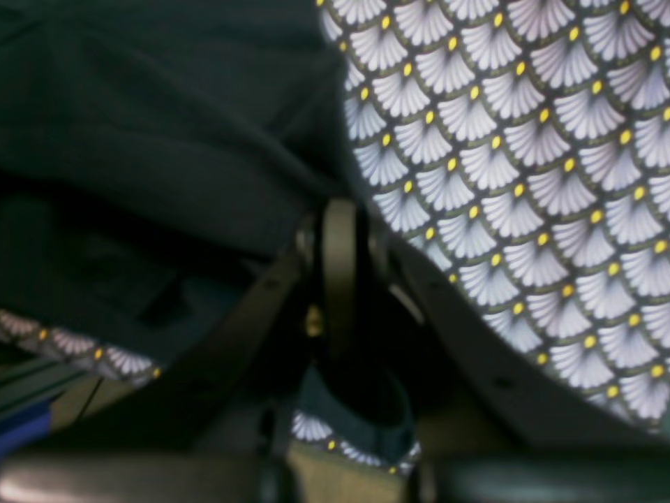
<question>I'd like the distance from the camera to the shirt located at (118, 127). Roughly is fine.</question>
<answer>0.21m.</answer>
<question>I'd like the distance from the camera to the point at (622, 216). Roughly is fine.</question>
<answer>0.19m.</answer>
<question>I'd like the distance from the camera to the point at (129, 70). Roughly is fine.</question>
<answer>0.21m.</answer>
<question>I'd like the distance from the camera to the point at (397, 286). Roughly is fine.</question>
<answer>0.09m.</answer>
